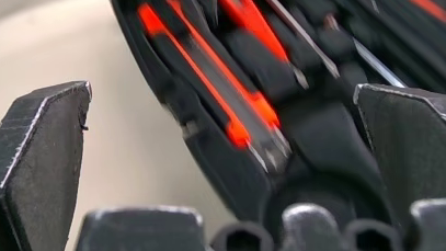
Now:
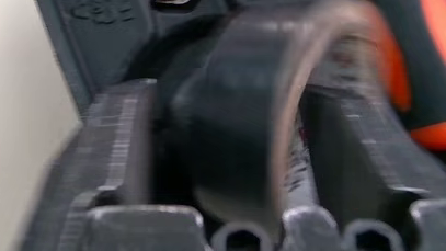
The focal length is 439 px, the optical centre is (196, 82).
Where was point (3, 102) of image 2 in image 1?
out of view
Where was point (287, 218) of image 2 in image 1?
on the gripper
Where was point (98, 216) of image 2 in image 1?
on the gripper
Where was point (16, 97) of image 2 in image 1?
hidden
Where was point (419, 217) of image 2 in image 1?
on the gripper
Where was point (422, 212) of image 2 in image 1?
on the gripper
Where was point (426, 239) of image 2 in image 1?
on the gripper
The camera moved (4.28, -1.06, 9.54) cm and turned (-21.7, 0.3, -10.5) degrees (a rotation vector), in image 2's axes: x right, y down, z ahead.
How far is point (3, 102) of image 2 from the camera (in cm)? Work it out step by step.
Same point in image 1: out of view, so can't triangulate
Depth ≈ 13.5 cm
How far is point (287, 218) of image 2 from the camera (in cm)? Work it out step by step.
Same point in image 1: it moves with the camera, so can't triangulate
Depth ≈ 5.3 cm
